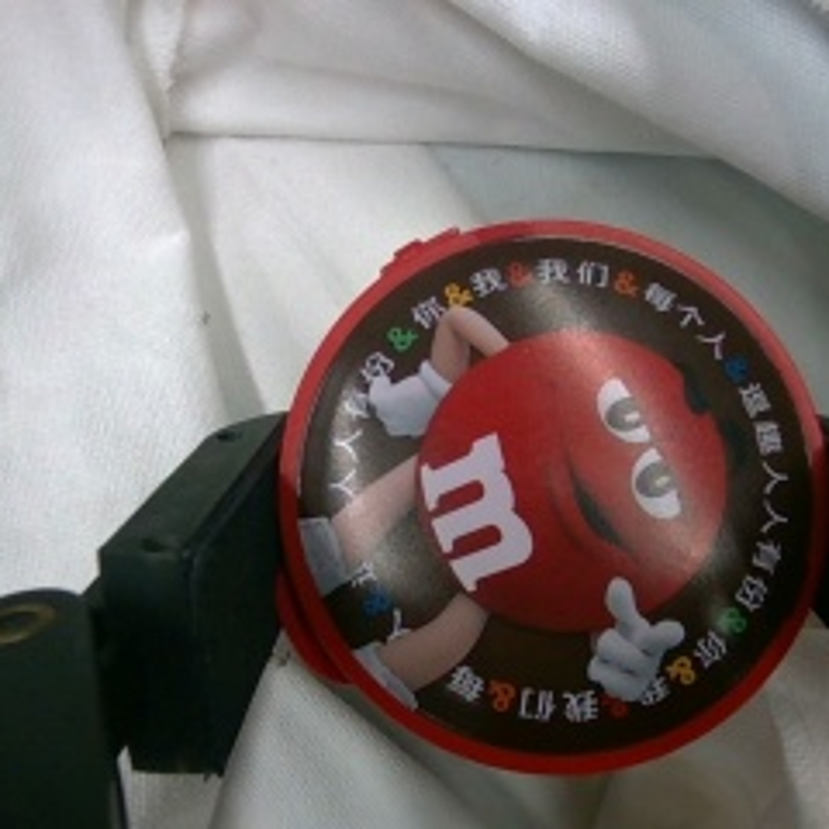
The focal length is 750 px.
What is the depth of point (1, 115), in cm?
14.5
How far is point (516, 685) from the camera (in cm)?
8.1
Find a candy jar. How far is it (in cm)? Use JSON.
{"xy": [550, 495], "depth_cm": 8.3}
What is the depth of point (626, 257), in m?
0.083
